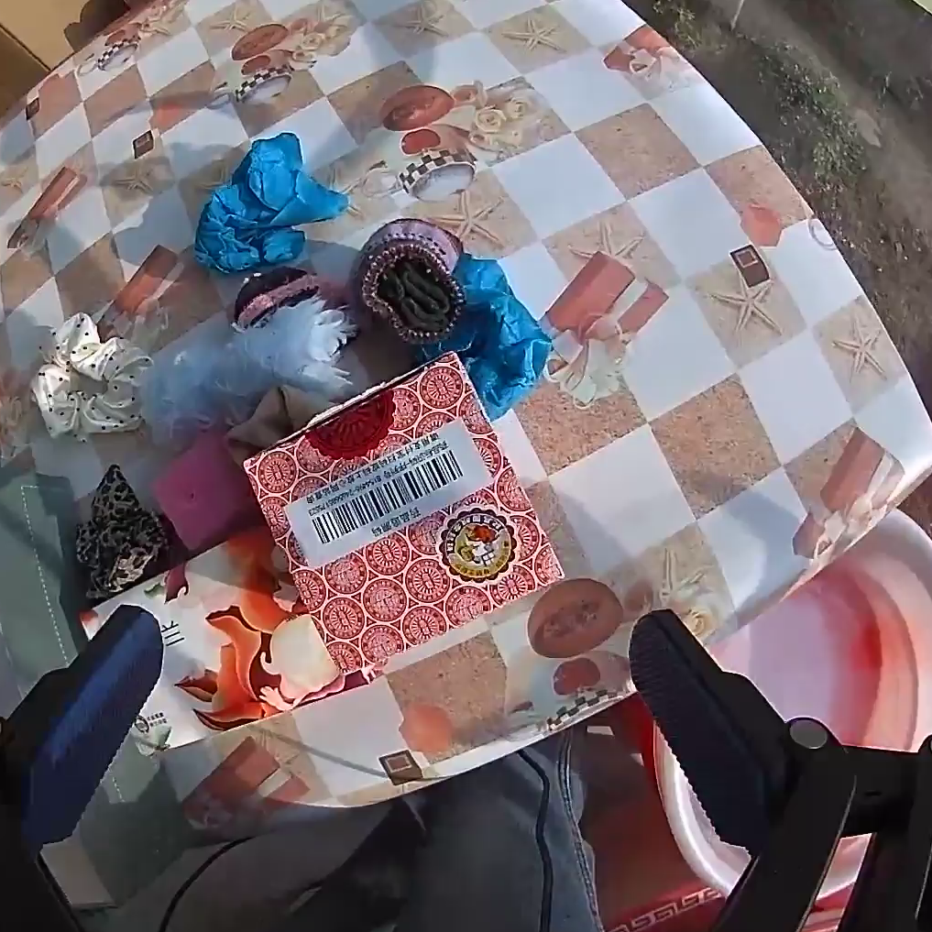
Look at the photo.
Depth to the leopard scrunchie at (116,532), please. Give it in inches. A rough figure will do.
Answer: 13
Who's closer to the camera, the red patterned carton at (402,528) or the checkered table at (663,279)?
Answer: red patterned carton
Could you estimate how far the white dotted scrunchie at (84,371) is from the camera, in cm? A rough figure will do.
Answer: 34
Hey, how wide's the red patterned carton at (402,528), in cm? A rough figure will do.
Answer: 8
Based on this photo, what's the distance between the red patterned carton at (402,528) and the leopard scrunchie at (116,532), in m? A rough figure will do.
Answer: 0.24
